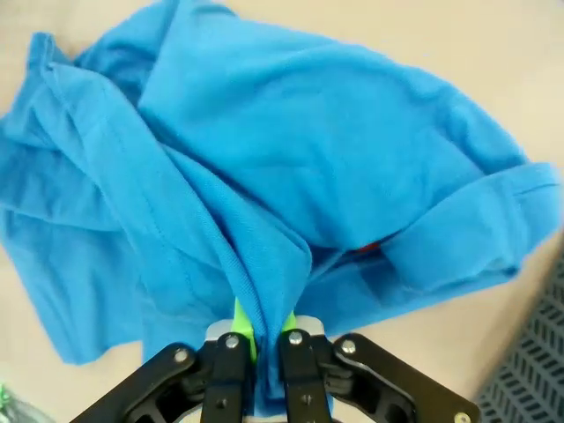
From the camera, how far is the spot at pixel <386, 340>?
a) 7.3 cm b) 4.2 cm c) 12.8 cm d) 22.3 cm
d)
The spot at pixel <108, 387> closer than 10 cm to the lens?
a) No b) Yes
a)
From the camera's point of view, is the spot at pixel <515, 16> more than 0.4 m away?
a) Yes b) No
b)
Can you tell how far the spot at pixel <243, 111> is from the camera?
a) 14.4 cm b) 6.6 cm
a)
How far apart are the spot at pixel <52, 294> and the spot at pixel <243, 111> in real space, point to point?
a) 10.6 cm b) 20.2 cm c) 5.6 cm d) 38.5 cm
b)
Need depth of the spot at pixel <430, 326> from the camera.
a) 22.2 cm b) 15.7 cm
a)
